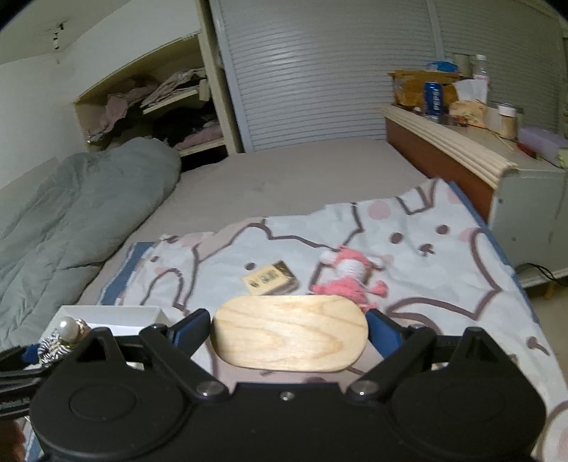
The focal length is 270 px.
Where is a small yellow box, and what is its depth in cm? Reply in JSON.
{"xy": [270, 283], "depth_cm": 39.4}
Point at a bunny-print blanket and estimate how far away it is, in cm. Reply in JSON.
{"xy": [444, 256], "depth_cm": 36.0}
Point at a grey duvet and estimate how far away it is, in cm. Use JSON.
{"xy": [71, 213], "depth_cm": 67.3}
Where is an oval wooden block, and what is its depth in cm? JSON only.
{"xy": [289, 338], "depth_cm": 11.7}
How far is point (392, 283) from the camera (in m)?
0.368
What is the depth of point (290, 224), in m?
0.551
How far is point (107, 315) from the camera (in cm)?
38.8
